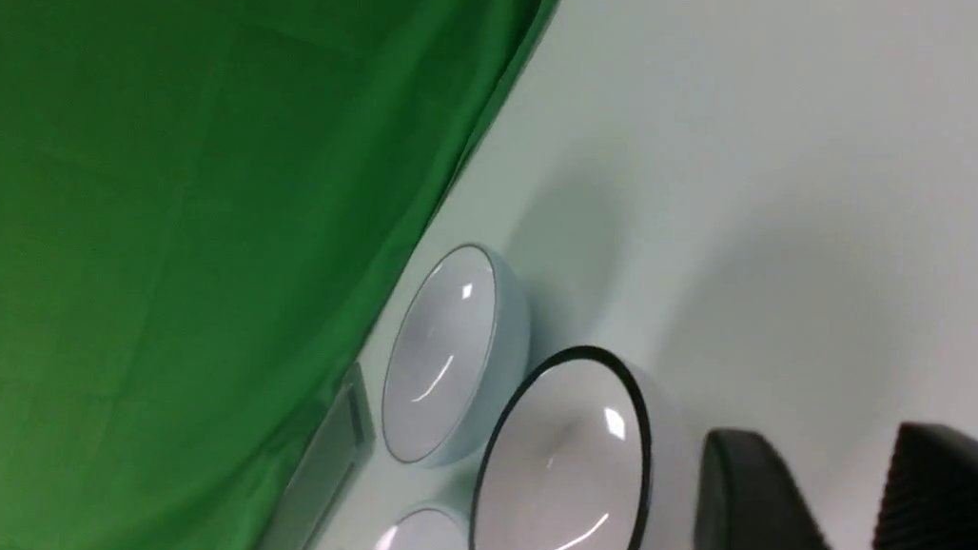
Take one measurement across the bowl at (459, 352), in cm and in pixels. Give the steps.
Real size ≈ 12.5 cm
Edges: (413, 463), (501, 258)
Apparent size = √((501 − 413)² + (463 − 258)²) = 223 px
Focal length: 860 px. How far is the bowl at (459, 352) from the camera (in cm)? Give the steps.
Depth = focal length × real size ÷ apparent size = 860 × 12.5 ÷ 223 = 48.2 cm
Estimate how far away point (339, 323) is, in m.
0.71
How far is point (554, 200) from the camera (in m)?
0.52
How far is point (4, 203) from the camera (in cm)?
61.1
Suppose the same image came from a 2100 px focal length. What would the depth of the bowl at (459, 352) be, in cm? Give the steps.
Depth = focal length × real size ÷ apparent size = 2100 × 12.5 ÷ 223 = 117.7 cm
